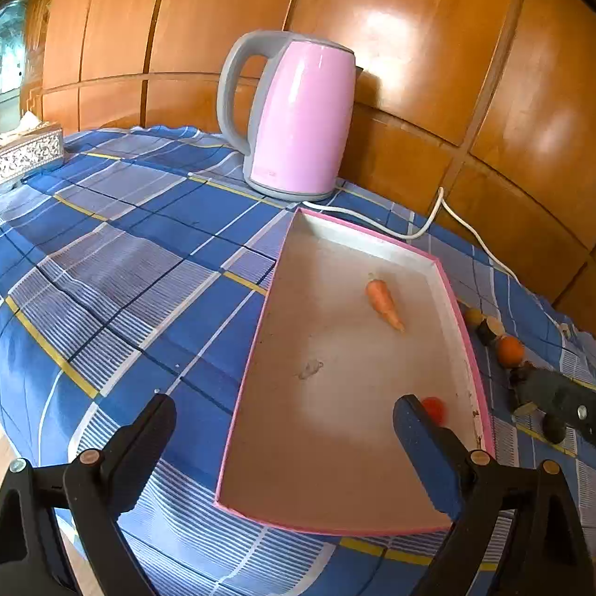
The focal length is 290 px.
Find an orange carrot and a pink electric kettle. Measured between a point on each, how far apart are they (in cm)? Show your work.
Orange carrot: pixel (378, 291), depth ≈ 25.6 cm
Pink electric kettle: pixel (292, 148), depth ≈ 33.0 cm
Difference across the image ≈ 21.0 cm
Depth difference = 33.0 − 25.6 = 7.4 cm
Distance = √(difference across the image² + depth difference²) = √(21.0² + 7.4²) = 22.3 cm
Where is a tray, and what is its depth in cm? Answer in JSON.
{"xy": [315, 458], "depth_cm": 16.0}
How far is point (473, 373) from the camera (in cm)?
20.4
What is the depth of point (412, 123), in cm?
39.1
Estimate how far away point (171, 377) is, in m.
0.176
